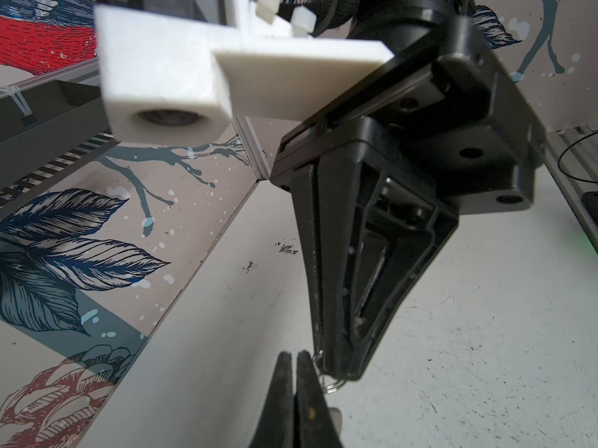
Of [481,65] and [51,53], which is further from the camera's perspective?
[51,53]

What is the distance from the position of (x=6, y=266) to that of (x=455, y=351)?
2.096 feet

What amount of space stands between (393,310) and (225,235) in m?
0.625

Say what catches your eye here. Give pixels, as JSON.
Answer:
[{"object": "small wire ring", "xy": [335, 385]}]

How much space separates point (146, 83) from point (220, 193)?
71.2cm

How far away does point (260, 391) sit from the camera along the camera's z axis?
369 millimetres

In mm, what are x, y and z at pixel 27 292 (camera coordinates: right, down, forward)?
(-421, 100, 379)

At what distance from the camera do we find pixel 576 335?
12.11 inches

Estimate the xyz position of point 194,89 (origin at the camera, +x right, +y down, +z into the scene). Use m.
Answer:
(-0.026, -0.032, 0.062)

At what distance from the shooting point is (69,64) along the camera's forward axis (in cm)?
42.6

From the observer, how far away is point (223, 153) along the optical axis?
756 mm

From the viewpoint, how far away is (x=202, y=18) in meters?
0.063

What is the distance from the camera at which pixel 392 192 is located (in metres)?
0.096

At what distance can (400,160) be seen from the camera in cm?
9.2

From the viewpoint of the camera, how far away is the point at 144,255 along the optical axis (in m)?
0.540

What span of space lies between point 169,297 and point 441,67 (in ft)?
2.141

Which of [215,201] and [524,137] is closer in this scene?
[524,137]

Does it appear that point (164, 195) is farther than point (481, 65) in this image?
Yes
